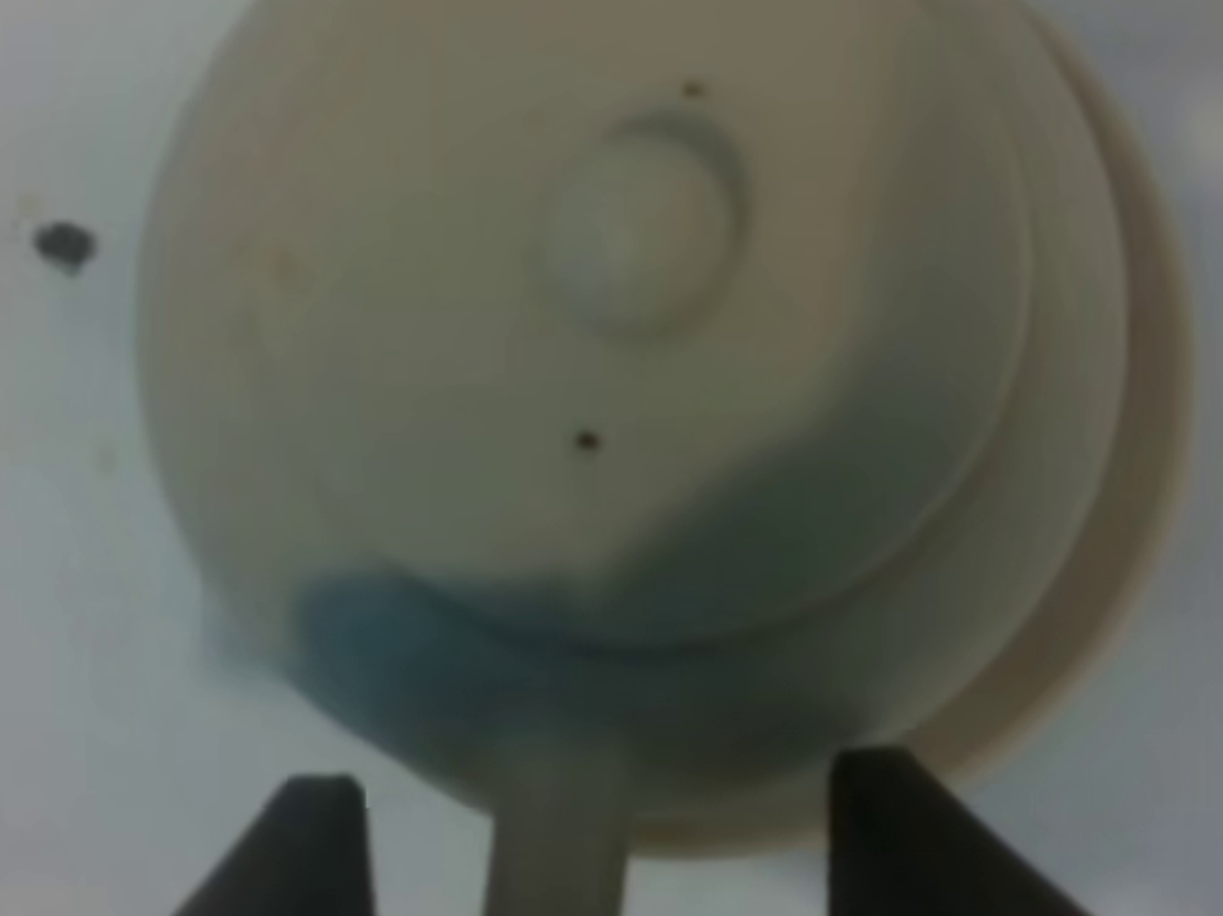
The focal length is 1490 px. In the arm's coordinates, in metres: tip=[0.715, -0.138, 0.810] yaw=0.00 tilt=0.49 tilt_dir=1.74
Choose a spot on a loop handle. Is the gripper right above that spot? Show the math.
Loop handle: at (556, 882)
Going straight down, the gripper lands at: (560, 830)
Gap right in the image ≈ 0.000 m
Gap up in the image ≈ -0.003 m
Image right, in the arm's axes = (cos(yaw), sin(yaw)) = (cos(0.00), sin(0.00)) = (1.000, 0.000)
Image up, in the arm's axes = (-sin(yaw), cos(yaw)) = (0.000, 1.000)
Move = gap right × image right + gap up × image up = 0.000 × (1.000, 0.000) + (-0.003) × (0.000, 1.000) = (0.000, -0.003) m
Target = tip + move = (0.715, -0.138) + (0.000, -0.003) = (0.715, -0.141) m
Length of the move = √(0.000² + (-0.003)²) = 0.003 m
Lined up (within 0.02 m)? 0.003 < 0.02, so yes
